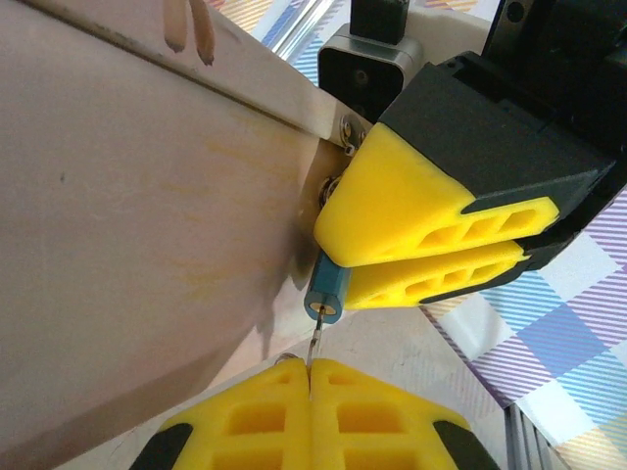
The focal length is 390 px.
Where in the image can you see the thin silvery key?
[315,341]

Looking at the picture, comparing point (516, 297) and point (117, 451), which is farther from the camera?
point (516, 297)

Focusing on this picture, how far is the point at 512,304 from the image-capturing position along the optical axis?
2.011 feet

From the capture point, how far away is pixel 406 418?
6.4cm

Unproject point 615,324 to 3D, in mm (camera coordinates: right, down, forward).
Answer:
(452, 130, 558)

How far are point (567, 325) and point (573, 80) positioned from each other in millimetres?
605

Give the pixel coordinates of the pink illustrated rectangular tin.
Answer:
(147, 244)

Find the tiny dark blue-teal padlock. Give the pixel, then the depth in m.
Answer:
(326, 294), 0.101 m

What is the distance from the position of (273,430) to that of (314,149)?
7.4cm

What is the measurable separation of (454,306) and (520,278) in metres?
0.113

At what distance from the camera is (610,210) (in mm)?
538

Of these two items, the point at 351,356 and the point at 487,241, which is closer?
the point at 487,241

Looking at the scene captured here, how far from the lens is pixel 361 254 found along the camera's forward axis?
0.323ft

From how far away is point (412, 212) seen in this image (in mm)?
93

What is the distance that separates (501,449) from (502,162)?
1.652ft

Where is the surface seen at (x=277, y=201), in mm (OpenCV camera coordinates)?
(-8, -9, 102)

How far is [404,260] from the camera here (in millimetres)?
110

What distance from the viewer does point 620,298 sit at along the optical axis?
551 mm

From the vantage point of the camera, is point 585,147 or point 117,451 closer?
point 585,147

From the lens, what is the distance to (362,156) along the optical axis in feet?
0.338
